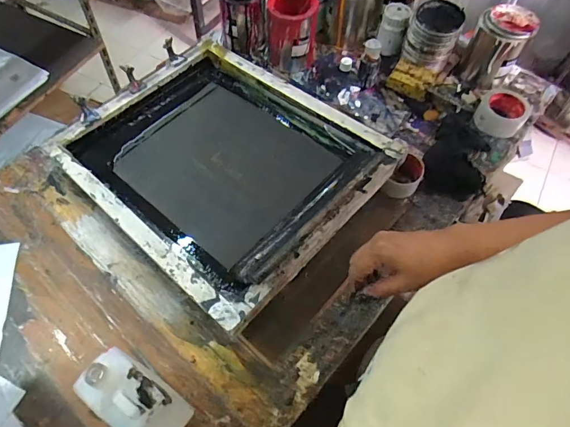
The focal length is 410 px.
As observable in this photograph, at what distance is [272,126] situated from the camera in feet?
2.840

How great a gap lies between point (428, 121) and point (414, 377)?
697 millimetres

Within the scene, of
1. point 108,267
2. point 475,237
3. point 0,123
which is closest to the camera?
point 475,237

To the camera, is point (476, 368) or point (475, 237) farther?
point (475, 237)

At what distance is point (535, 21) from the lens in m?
0.858

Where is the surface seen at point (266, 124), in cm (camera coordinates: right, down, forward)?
(-4.0, -19.2, 87.0)

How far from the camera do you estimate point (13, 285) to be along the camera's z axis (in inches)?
27.84

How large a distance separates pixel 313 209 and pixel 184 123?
0.368 m

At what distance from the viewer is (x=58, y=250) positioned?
2.427 ft

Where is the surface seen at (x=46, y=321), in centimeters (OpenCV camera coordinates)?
(-40.2, 18.1, 68.2)

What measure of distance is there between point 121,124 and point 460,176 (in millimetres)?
709

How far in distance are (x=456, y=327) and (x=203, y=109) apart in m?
0.717

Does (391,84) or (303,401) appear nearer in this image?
(303,401)

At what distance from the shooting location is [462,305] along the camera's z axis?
0.356 m

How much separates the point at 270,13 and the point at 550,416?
82.9 centimetres

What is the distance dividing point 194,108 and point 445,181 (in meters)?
0.552

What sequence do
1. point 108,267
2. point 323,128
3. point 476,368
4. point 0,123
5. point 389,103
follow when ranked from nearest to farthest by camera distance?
point 476,368 → point 108,267 → point 323,128 → point 389,103 → point 0,123

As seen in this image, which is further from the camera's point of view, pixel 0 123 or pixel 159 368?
pixel 0 123

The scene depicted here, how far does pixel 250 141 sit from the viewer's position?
2.804 feet

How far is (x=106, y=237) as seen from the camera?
75.5cm

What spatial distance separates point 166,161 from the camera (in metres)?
0.828

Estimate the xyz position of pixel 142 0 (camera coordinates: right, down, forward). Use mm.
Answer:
(-815, -1222, 2283)

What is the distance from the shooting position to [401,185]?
80.6 cm
